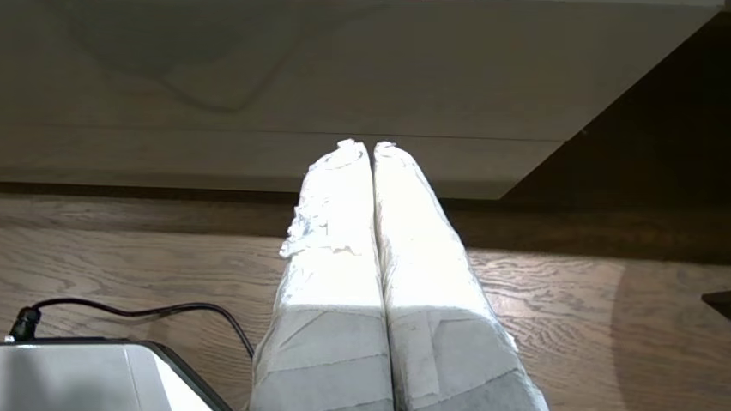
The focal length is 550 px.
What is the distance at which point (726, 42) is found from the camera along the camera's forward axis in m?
1.035

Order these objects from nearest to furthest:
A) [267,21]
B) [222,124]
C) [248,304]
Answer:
[267,21] < [222,124] < [248,304]

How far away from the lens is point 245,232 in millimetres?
904

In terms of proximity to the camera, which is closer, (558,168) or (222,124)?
(222,124)

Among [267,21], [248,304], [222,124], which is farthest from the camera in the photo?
[248,304]

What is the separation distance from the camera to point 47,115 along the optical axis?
0.546 meters

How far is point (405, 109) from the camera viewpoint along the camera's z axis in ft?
1.706

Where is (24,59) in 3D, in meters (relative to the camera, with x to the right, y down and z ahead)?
(-0.279, -0.120, 0.431)

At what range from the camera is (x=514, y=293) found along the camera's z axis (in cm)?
89.7

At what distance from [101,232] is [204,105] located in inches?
19.19

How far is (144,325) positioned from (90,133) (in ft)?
1.235

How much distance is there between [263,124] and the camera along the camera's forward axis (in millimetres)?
562

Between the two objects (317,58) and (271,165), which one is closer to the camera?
(317,58)

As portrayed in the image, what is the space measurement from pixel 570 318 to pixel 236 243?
544 mm

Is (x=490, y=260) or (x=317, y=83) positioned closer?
(x=317, y=83)

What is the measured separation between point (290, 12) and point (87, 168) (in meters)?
0.502

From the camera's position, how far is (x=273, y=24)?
0.380 m

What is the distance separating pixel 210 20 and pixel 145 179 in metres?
0.474

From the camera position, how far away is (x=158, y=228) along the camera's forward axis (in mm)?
897

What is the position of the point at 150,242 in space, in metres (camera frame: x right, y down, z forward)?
(-0.354, 0.061, 0.891)

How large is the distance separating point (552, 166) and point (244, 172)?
1.708 feet

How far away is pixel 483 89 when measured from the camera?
1.566ft

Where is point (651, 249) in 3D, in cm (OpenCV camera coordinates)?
(46.2, 7.1, 93.5)
